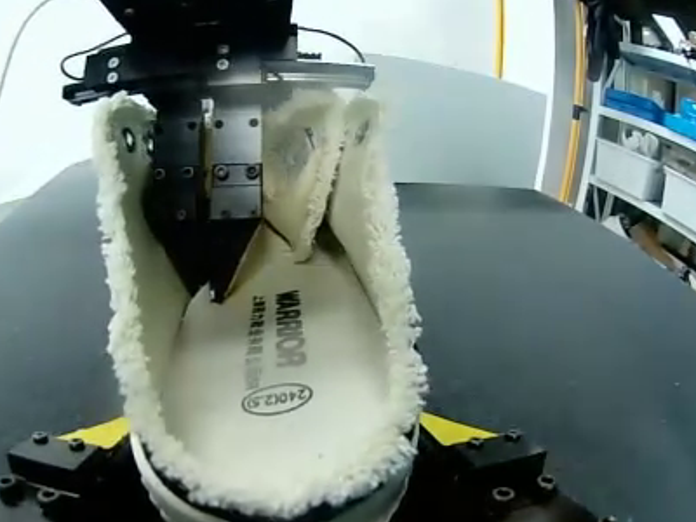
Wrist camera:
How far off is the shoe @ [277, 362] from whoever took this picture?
103 millimetres
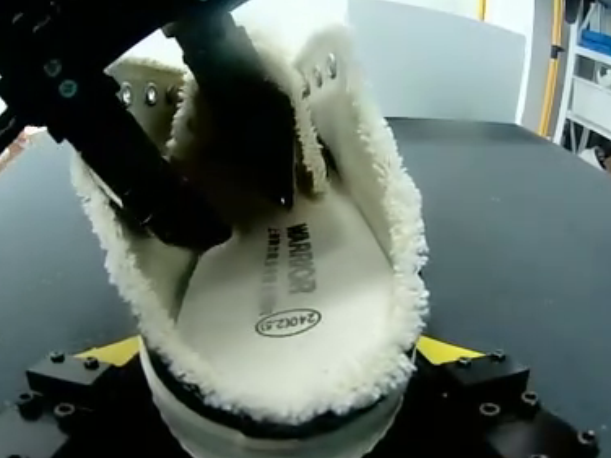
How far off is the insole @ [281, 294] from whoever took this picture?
103 millimetres
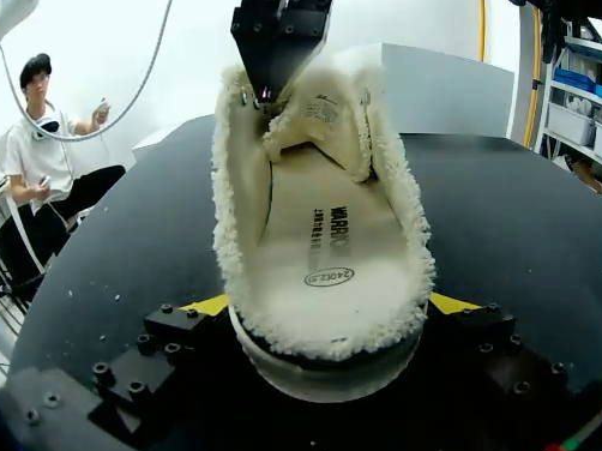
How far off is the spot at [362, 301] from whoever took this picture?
71 millimetres
